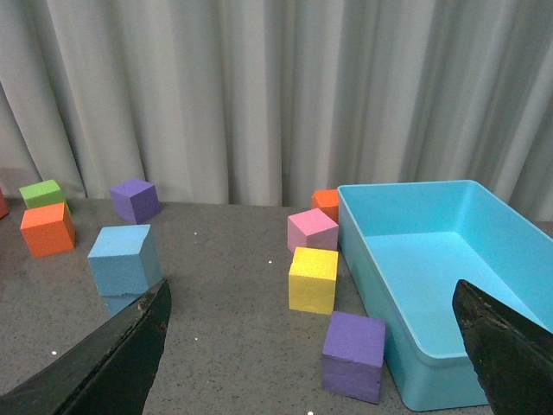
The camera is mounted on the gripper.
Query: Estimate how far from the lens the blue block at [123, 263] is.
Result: 38.7 cm.
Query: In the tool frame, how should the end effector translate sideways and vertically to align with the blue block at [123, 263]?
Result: In the end effector's frame, pointing the fingers straight at the blue block at [123, 263] calls for a shift of 18.2 cm to the left and 17.4 cm down.
